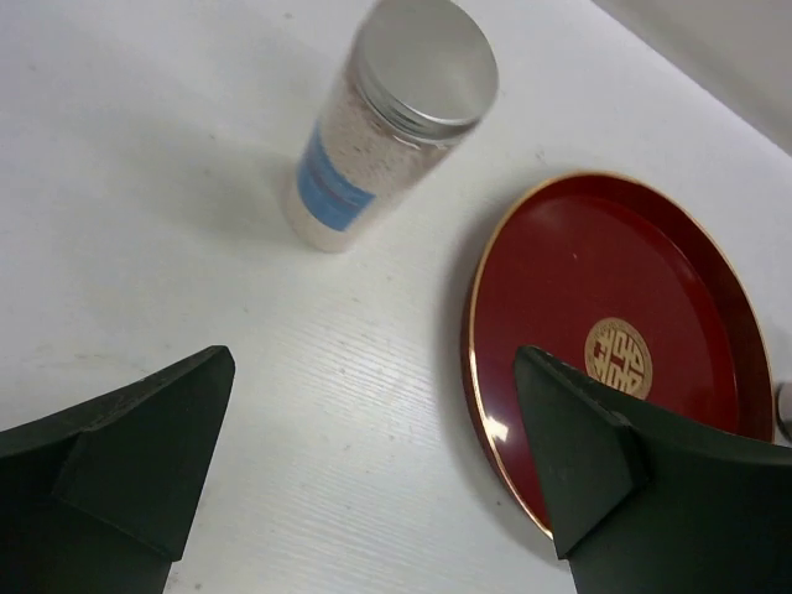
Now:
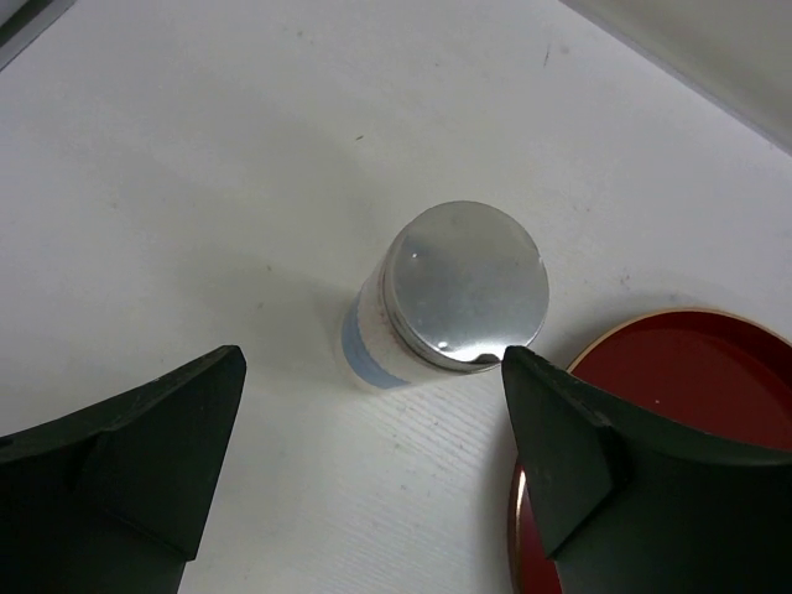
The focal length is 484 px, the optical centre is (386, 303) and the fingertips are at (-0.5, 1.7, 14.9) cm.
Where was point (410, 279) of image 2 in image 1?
[380, 50]
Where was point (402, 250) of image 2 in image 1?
[370, 30]
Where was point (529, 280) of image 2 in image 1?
[480, 59]
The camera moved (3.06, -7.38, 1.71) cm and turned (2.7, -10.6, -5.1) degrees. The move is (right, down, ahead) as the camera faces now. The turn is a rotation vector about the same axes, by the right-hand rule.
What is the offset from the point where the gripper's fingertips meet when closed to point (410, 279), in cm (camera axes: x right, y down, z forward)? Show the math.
Same point in image 1: (380, 50)
Lens distortion: small
Corrected for the turn = (380, 50) rotated by (-2.7, 10.6, 5.1) degrees = (491, 78)
Shift in y = 78 - 279 = -201 px
Pixels from centre = 78 - 303 = -225 px
Depth = (focal length * move down - pixels from centre * move ahead) / shift = (484 * (-7.38) - (-225) * 1.71) / (-201) = (-3571.92 - (-384.75)) / (-201) = -3187.17 / (-201) = 15.9 cm
Right of the camera = (x - centre x) * depth / focal length = (410 - 386) * 15.9 / 484 = 0.8 cm
Down from the camera = (y - centre y) * depth / focal length = (279 - 303) * 15.9 / 484 = -0.8 cm
From the fingertips = (right, down, depth) - fingertips = (0.8, -0.8, 15.9) - (-0.5, 1.7, 14.9) = (1.3, -2.5, 1.0) cm
Would closing now pinch that exact spot? no
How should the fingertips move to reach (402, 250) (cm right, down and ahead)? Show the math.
Same point in image 1: (370, 30)
Lens distortion: small
Corrected for the turn = (370, 30) rotated by (-2.7, 10.6, 5.1) degrees = (483, 59)
Shift in y = 59 - 250 = -191 px
Pixels from centre = 59 - 303 = -244 px
Depth = (focal length * move down - pixels from centre * move ahead) / shift = (484 * (-7.38) - (-244) * 1.71) / (-191) = (-3571.92 - (-417.24)) / (-191) = -3154.68 / (-191) = 16.5 cm
Right of the camera = (x - centre x) * depth / focal length = (402 - 386) * 16.5 / 484 = 0.5 cm
Down from the camera = (y - centre y) * depth / focal length = (250 - 303) * 16.5 / 484 = -1.8 cm
From the fingertips = (right, down, depth) - fingertips = (0.5, -1.8, 16.5) - (-0.5, 1.7, 14.9) = (1.0, -3.5, 1.6) cm
Would closing now pinch that exact spot? no
